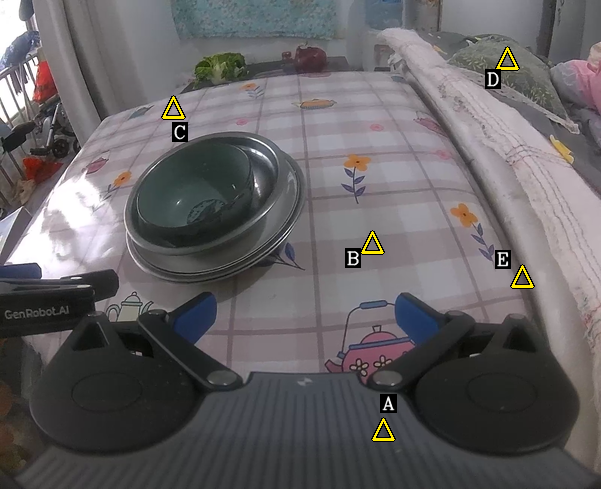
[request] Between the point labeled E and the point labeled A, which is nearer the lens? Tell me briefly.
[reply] Pretty sure it's the point labeled A.
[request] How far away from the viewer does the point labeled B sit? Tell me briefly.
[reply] Depth: 26.4 cm.
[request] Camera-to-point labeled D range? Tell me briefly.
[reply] I'd estimate 41.1 cm.
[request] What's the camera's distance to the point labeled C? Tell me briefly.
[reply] About 55.3 cm.
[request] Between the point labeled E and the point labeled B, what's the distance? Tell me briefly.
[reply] Straight line: 17.4 cm.
